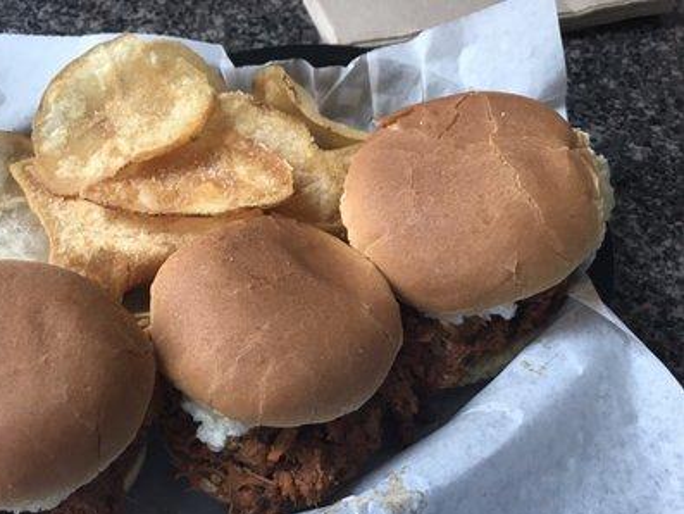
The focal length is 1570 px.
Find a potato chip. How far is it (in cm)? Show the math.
Pixel: (111, 235)
Edges: (30, 206), (254, 214)
Apparent size = sqrt((254 - 30)^2 + (214 - 206)^2) = 224 px
Actual size ≈ 5.8 cm
Depth = focal length * actual size / apparent size = 1570 * 5.8 / 224 = 40.7 cm
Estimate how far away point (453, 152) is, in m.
0.407
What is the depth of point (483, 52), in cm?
45.9
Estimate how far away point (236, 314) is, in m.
0.376
